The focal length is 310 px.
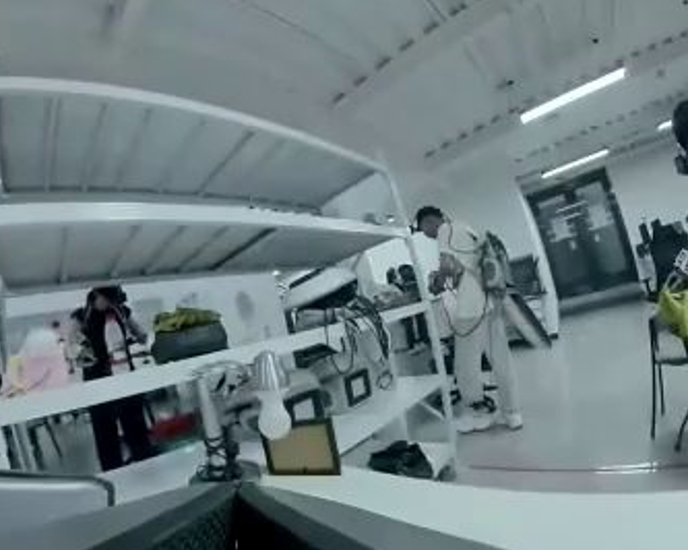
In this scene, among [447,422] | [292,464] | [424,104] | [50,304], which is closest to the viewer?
[292,464]

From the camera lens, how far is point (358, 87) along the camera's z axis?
2613mm

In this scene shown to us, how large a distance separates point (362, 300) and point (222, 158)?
2.829ft

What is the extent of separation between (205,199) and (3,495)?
1.692 m

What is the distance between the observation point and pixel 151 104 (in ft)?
2.644

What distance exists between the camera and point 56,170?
2.772 feet

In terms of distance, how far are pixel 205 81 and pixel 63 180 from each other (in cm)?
146.0

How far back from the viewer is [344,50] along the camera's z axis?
2.208 meters

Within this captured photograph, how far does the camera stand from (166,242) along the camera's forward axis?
94.2 cm

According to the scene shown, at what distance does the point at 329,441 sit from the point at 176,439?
1.259 metres

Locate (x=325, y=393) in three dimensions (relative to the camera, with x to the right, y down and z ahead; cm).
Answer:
(-6.1, 49.0, 125.1)

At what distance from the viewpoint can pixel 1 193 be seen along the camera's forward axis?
2.378 ft

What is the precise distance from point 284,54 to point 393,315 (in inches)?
76.27

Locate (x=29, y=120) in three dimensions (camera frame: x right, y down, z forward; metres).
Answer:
(-0.882, -0.528, 0.600)

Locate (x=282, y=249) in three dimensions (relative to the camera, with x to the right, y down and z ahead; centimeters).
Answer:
(-27.4, -12.1, 140.5)

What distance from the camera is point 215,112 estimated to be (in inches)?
39.21

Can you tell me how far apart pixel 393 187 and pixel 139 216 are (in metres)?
1.556

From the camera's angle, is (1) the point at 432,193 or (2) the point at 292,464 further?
(1) the point at 432,193

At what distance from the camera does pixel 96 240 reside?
27.95 inches

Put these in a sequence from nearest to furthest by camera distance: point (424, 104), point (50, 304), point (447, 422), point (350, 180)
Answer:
point (447, 422) < point (350, 180) < point (424, 104) < point (50, 304)

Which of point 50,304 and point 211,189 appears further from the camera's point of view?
point 50,304

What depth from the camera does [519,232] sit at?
14.734 feet
